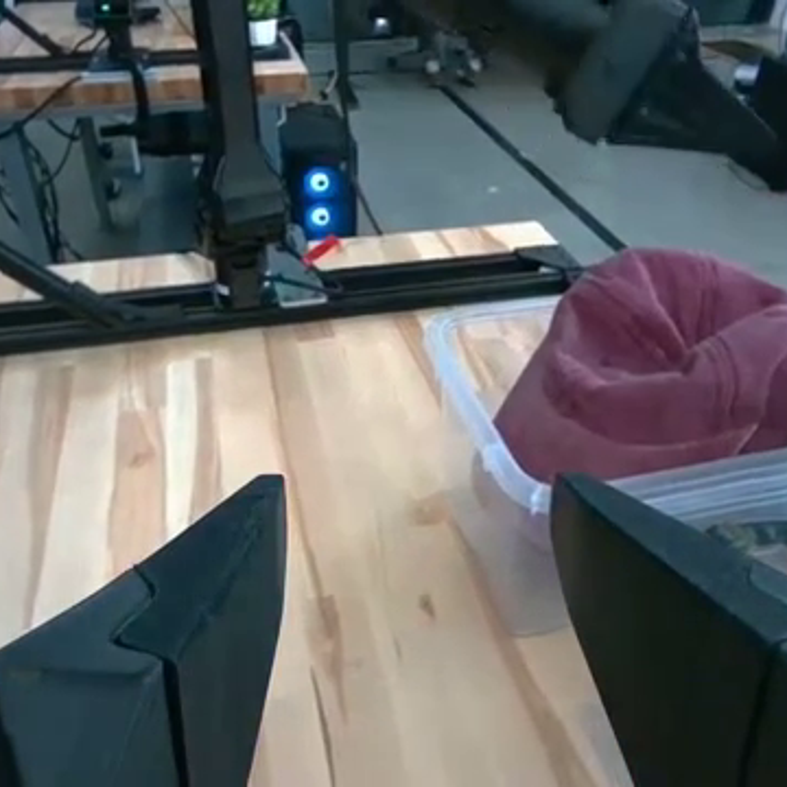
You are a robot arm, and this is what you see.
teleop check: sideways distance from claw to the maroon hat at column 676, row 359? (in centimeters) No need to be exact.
right by 18
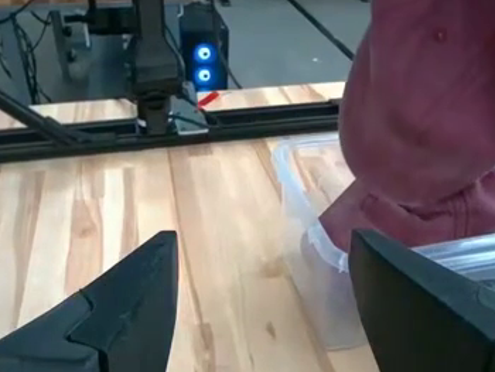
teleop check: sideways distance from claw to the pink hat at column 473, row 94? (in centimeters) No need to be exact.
right by 15
